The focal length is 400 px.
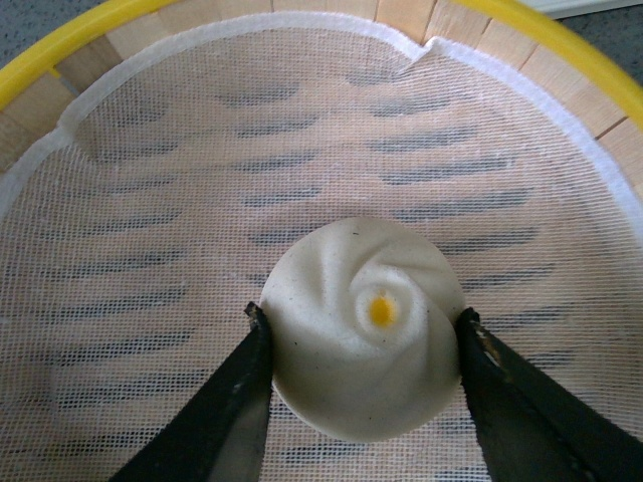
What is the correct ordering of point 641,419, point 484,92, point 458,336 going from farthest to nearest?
point 484,92, point 641,419, point 458,336

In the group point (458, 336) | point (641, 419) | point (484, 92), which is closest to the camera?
point (458, 336)

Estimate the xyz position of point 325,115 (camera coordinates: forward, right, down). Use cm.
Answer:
(14.3, 0.2, -4.7)

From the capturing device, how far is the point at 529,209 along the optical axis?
13.4 centimetres

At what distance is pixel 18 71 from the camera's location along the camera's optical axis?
0.358 ft

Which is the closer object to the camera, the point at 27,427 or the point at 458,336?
the point at 458,336

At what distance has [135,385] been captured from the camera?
0.121 m

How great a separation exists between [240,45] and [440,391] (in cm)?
12.3

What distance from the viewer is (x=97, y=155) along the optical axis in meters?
0.133

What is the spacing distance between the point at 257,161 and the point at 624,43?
0.179 m

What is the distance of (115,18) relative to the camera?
115 mm

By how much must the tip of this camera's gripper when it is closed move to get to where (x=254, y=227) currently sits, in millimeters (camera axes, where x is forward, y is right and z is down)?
(33, -32, -25)

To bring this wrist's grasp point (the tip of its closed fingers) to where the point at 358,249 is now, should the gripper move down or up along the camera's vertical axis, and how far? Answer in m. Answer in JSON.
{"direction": "up", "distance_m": 0.018}

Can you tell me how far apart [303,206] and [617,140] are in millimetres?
97

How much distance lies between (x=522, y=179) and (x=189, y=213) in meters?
0.113

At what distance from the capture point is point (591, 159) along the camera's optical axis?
0.125m

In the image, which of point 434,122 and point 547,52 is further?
point 434,122

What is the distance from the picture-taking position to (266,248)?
0.134m

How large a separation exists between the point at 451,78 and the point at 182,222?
0.343 feet

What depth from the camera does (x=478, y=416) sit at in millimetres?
82

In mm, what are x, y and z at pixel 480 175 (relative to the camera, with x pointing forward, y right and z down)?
(138, 55, -25)

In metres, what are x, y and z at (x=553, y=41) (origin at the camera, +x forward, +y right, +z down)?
(0.116, 0.068, -0.060)

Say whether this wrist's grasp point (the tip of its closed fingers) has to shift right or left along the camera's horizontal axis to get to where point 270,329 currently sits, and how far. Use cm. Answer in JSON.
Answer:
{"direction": "left", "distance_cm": 2.2}

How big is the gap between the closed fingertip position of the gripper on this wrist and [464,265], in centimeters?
4.9

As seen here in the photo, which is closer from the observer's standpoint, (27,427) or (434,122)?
(27,427)

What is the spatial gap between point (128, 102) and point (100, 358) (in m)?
0.083

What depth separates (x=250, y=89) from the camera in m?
0.141
